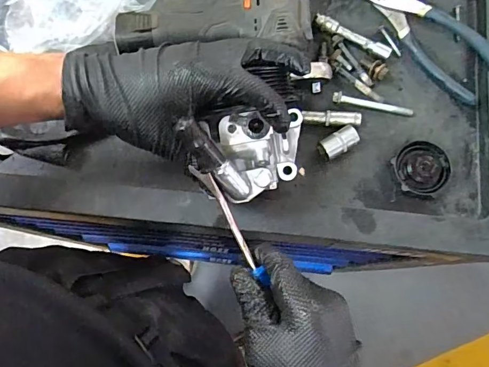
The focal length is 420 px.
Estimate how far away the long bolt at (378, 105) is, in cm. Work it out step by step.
Edge pixels: (332, 96), (413, 112)
True size ≈ 9.0 cm
Size in pixels = √((413 − 332)² + (112 − 96)²) = 83 px
Depth = focal length × true size / size in pixels = 420 × 9.0 / 83 = 45.5 cm
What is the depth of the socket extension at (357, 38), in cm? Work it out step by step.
Edge pixels: (315, 17), (390, 55)
True size ≈ 9.4 cm
Size in pixels = √((390 − 315)² + (55 − 17)²) = 84 px
Depth = focal length × true size / size in pixels = 420 × 9.4 / 84 = 47.0 cm
